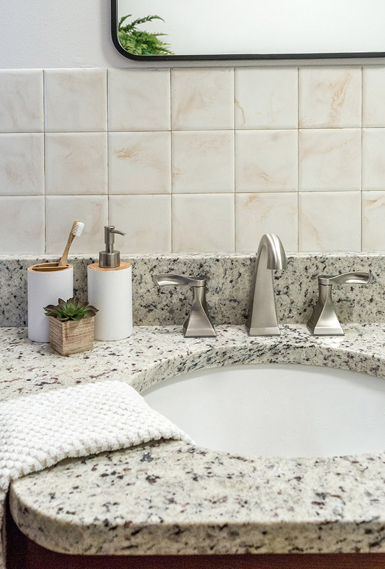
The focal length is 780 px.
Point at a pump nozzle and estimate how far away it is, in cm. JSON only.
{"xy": [109, 252], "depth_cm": 127.7}
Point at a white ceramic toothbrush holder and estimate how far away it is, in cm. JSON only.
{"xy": [45, 296], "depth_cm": 125.3}
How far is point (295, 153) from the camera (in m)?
1.351
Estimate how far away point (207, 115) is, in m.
1.345
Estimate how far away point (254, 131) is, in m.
1.346
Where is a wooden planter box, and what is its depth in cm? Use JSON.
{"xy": [71, 335], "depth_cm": 119.2}
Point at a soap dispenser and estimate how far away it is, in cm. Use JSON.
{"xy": [111, 291], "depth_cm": 125.8}
